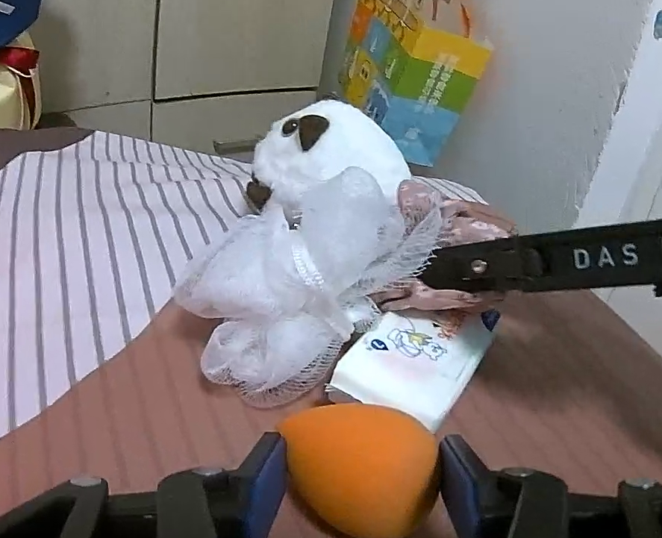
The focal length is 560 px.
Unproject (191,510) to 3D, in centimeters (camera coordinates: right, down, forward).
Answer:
(-2.4, 4.0, 8.5)

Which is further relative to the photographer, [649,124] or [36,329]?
[649,124]

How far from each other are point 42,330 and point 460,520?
17.7cm

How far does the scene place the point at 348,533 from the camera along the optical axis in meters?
0.140

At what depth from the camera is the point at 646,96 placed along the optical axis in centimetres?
53.6

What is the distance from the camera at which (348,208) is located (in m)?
0.191

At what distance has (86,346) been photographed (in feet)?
0.666

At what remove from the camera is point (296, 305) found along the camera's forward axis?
0.615 feet

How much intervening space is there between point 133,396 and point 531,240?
5.69 inches

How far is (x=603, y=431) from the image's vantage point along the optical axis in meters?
0.210

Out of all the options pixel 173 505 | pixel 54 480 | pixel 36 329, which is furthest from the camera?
pixel 36 329

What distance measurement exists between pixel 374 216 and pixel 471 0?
25.02 inches

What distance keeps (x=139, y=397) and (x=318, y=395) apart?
2.59 inches

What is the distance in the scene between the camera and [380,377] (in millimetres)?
189

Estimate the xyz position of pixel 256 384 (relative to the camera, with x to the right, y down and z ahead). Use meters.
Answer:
(-0.027, 0.041, 0.194)

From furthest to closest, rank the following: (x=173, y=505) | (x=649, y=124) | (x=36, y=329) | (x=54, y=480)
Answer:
(x=649, y=124) → (x=36, y=329) → (x=54, y=480) → (x=173, y=505)

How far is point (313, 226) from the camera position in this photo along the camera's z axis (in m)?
0.185

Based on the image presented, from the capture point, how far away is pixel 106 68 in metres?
0.831

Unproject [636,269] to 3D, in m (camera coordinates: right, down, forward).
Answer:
(0.085, -0.001, 0.139)

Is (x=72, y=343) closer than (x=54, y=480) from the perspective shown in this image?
No

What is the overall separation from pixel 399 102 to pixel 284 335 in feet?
1.827
